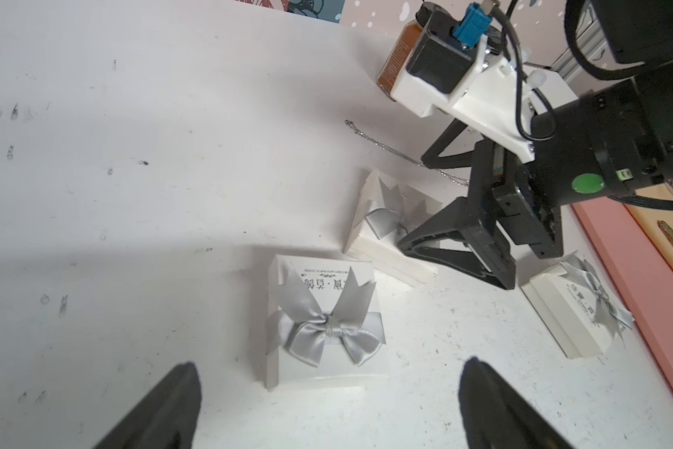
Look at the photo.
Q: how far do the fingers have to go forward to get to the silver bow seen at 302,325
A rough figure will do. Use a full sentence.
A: Moving straight along its axis, the tool tip reaches the level of the silver bow seen at 302,325 after 0.08 metres.
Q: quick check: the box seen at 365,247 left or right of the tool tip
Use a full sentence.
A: To grasp the box seen at 365,247, the jaws have to slide right.
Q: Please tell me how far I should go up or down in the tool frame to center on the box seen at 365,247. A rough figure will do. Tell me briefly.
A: Move 0.07 metres down.
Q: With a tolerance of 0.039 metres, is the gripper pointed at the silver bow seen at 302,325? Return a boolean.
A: false
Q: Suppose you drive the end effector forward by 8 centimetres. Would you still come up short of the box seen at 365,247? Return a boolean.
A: true
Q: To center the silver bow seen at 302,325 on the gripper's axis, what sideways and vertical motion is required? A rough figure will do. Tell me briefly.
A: Move 0.02 metres to the left and 0.07 metres down.
